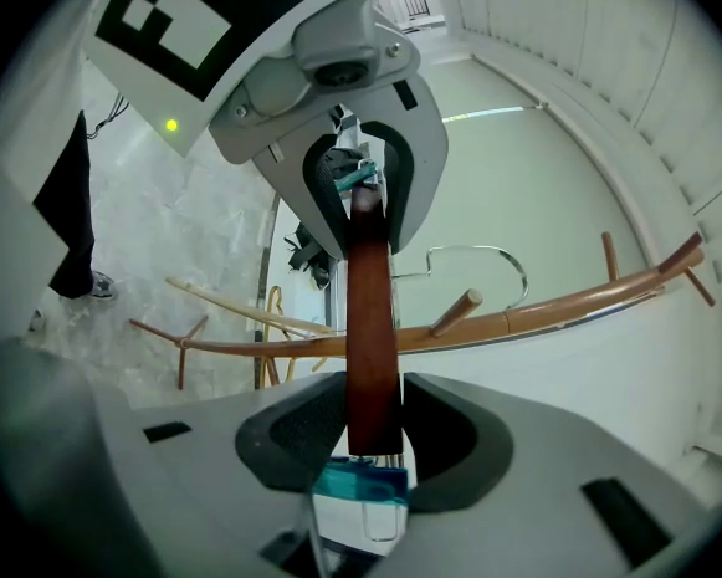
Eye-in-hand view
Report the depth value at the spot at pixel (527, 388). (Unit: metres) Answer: 0.522 m
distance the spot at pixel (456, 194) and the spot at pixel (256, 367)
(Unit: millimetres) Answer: 1742 mm
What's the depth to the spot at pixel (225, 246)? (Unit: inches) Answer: 42.5 in
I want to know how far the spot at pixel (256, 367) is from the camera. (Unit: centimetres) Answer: 114.4 cm
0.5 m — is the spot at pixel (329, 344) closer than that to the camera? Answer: Yes
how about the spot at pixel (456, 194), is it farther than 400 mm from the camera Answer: Yes
